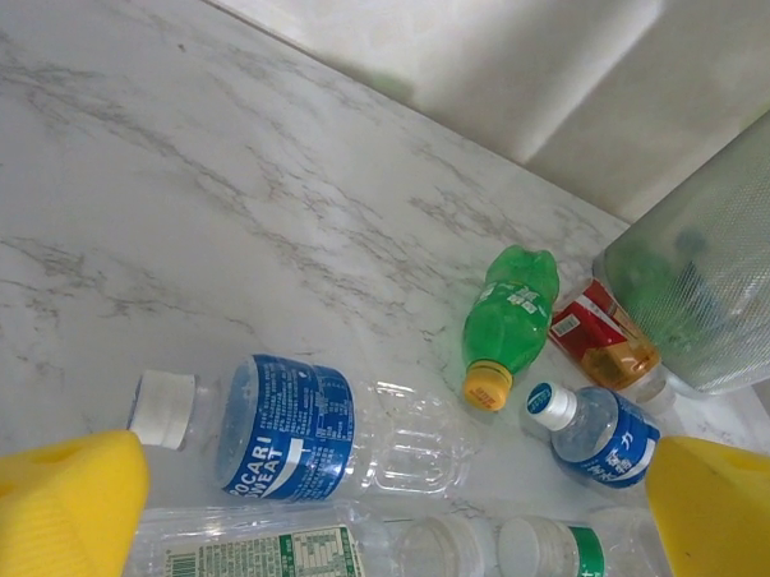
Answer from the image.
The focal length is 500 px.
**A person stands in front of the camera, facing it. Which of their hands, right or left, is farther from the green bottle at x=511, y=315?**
right

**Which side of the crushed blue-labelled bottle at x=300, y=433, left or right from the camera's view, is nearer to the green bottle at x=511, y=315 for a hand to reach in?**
right

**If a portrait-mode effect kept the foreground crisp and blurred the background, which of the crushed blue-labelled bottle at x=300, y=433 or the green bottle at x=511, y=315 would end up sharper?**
the crushed blue-labelled bottle

